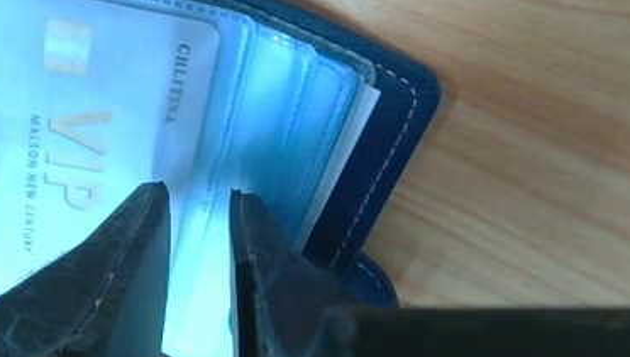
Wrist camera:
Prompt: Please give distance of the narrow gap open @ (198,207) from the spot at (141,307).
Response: 4.2 centimetres

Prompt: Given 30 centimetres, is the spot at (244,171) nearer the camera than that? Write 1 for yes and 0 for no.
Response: 1

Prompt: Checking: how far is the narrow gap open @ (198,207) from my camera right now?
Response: 15.3 centimetres

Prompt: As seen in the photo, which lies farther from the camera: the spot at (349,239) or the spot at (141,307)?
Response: The spot at (349,239)

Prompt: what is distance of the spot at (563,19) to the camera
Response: 11.6 centimetres

